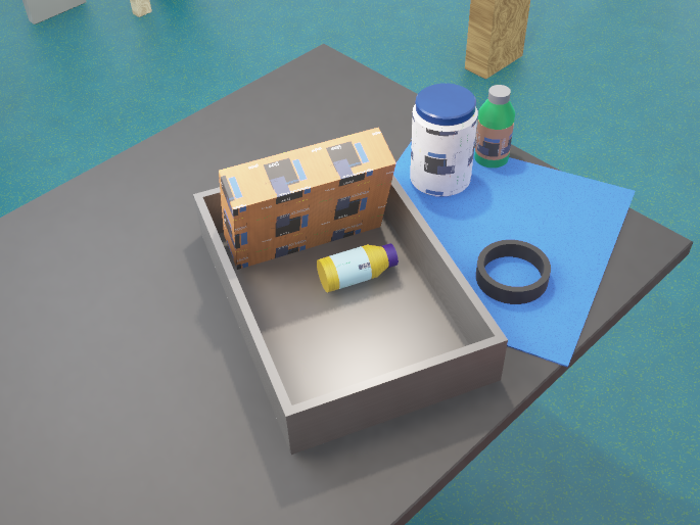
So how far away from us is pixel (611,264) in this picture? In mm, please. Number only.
1105
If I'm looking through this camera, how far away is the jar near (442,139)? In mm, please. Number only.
1121
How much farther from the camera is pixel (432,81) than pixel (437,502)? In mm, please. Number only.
976
